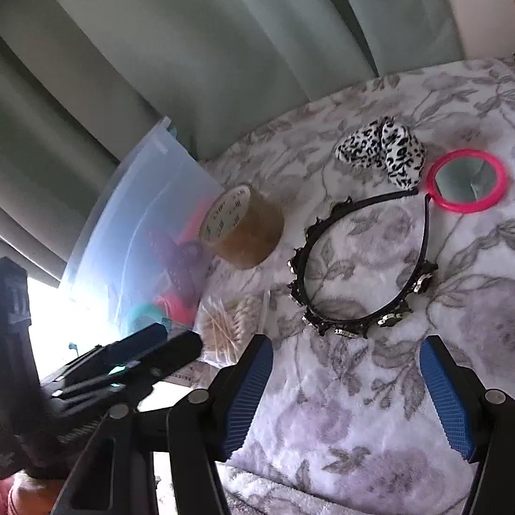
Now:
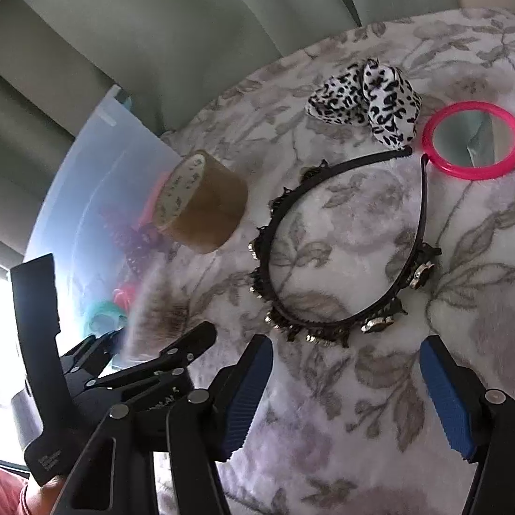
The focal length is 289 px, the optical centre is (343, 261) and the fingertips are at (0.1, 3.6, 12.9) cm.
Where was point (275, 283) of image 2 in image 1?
[309, 292]
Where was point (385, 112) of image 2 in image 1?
[398, 162]
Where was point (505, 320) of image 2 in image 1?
[485, 316]
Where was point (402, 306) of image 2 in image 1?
[408, 306]
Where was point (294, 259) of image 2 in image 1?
[325, 274]
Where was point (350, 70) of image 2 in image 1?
[371, 126]
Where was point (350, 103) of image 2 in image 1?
[371, 152]
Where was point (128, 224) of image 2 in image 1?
[171, 241]
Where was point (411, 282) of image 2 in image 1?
[415, 289]
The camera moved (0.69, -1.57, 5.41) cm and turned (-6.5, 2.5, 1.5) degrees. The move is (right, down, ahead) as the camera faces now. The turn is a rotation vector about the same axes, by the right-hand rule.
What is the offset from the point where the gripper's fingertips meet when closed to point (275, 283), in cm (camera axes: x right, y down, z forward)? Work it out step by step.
In image 1: (309, 292)
Lens distortion: small
Without the rotation = (309, 292) rotated by (6.5, -2.5, -1.5) degrees = (297, 260)
Parallax in y = 260 − 283 = -23 px
Pixels from centre = 260 − 261 = -1 px
Depth = (focal length × move down − pixels from centre × move ahead) / parallax = (289 × (-1.57) − (-1) × 5.41) / (-23) = (-453.73 − (-5.41)) / (-23) = -448.32 / (-23) = 19.5 cm
Right of the camera = (x − centre x) × depth / focal length = (275 − 343) × 19.5 / 289 = -4.6 cm
Down from the camera = (y − centre y) × depth / focal length = (283 − 261) × 19.5 / 289 = 1.5 cm
Offset = (right, down, depth) − fingertips = (-4.6, 1.5, 19.5) − (0.1, 3.6, 12.9) = (-4.7, -2.1, 6.6) cm
If I closed now, would that point be between the fingertips? no
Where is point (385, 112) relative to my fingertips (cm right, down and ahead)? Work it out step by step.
In image 1: (398, 162)
Lens distortion: too large to triangulate
Depth ≈ 15.0 cm
Right of the camera ≈ 2.5 cm
Down from the camera ≈ -8.6 cm
Offset = (right, down, depth) − fingertips = (2.5, -8.6, 15.0) − (0.1, 3.6, 12.9) = (2.4, -12.2, 2.1) cm
If I closed now, would that point be between the fingertips? no
